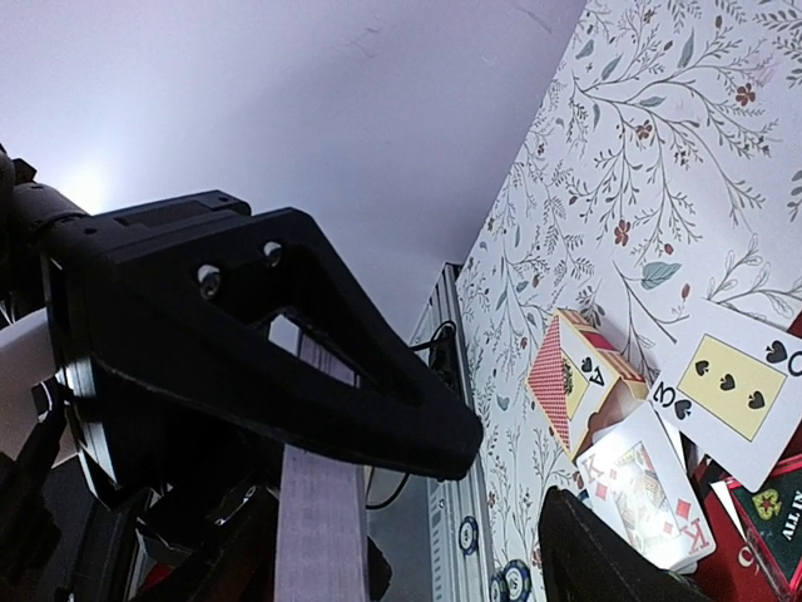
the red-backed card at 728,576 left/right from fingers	right by 13.9 centimeters
